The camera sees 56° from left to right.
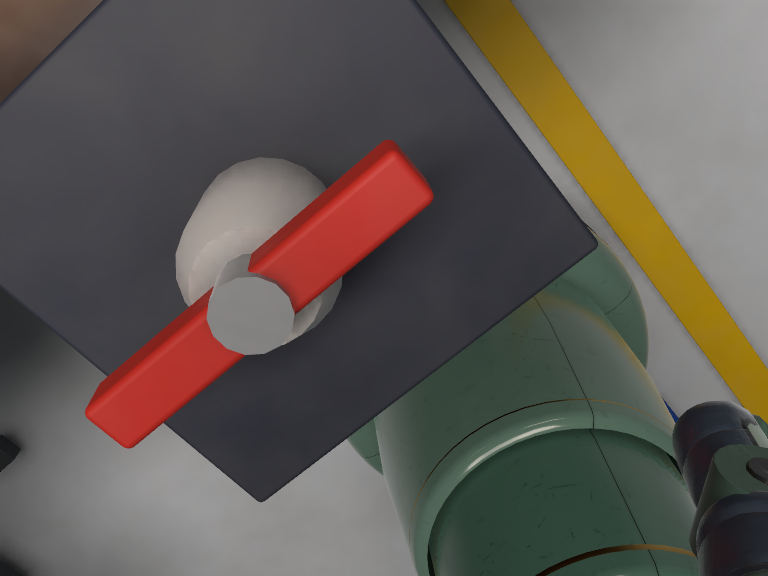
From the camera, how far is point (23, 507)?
1.226m

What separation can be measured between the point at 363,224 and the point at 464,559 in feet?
1.783

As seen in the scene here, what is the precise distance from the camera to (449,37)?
98.6cm

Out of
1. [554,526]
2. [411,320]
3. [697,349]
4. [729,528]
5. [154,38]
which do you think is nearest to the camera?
[729,528]

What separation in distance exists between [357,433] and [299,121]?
0.864 m

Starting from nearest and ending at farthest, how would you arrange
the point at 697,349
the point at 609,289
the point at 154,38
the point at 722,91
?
the point at 154,38
the point at 609,289
the point at 722,91
the point at 697,349

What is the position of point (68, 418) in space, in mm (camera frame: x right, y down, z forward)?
(-514, 213, 1166)

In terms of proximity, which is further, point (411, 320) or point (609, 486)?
point (609, 486)

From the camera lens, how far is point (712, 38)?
40.02 inches

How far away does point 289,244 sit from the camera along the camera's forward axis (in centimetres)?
14.5

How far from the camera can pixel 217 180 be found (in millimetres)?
188

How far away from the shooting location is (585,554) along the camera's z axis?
21.39 inches

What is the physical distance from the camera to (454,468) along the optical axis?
669 mm

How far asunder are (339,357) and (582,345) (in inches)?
22.91

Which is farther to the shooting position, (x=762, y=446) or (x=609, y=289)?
(x=609, y=289)

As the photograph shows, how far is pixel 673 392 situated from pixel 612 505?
2.429 feet

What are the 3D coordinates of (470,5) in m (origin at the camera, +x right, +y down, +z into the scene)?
(0.117, -0.382, 0.966)

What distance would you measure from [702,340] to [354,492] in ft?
2.144

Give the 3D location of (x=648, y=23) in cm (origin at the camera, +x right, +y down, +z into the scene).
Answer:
(37.0, -37.0, 100.1)

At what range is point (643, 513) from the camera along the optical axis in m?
0.575

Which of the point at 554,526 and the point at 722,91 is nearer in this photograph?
the point at 554,526

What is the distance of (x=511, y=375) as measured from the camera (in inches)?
28.11

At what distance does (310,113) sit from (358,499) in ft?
3.831
